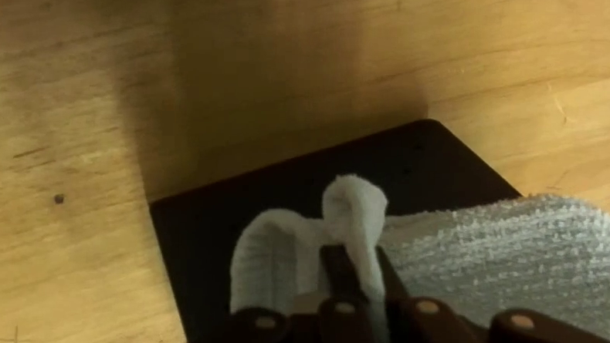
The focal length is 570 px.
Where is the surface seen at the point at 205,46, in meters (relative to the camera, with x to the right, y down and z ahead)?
(-0.036, -0.045, 0.206)

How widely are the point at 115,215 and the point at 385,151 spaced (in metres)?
0.119

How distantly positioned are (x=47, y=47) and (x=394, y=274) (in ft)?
0.435

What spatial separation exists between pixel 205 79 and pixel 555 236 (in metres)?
0.129

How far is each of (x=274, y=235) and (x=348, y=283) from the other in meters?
0.041

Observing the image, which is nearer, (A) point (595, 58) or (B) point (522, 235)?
(B) point (522, 235)

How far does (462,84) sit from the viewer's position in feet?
0.872

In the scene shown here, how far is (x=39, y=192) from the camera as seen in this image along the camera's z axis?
0.692ft

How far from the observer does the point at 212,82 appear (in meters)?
0.215

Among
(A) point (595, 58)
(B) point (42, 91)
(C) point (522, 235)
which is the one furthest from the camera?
(A) point (595, 58)

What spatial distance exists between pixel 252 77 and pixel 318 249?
8.4cm

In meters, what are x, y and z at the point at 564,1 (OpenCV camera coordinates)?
(0.111, -0.073, 0.261)

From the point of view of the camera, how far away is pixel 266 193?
0.235 m

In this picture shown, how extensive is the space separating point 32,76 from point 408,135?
0.157 meters

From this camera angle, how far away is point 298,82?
0.230 meters

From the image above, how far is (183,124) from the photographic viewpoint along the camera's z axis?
0.220m

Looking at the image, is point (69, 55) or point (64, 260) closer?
point (69, 55)

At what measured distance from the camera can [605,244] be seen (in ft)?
0.544

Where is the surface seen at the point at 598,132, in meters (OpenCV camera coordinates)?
(0.157, -0.021, 0.324)

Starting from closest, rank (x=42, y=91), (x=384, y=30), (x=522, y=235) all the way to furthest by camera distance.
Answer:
1. (x=522, y=235)
2. (x=42, y=91)
3. (x=384, y=30)

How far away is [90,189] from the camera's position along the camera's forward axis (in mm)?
220

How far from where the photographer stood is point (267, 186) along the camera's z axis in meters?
0.239
